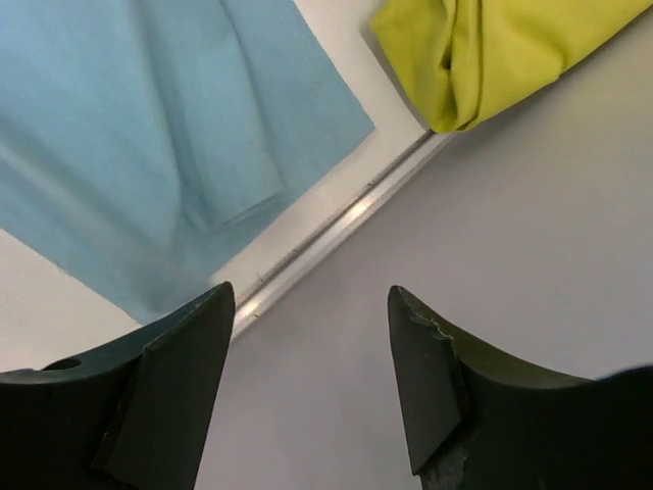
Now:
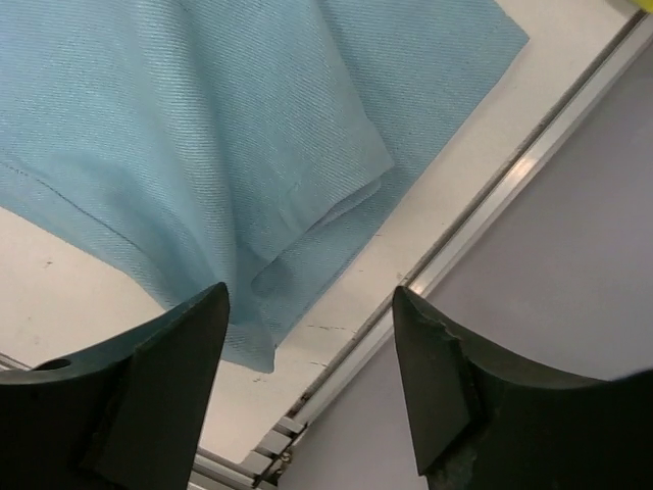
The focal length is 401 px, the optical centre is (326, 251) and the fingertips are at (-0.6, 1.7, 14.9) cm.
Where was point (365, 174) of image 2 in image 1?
[262, 193]
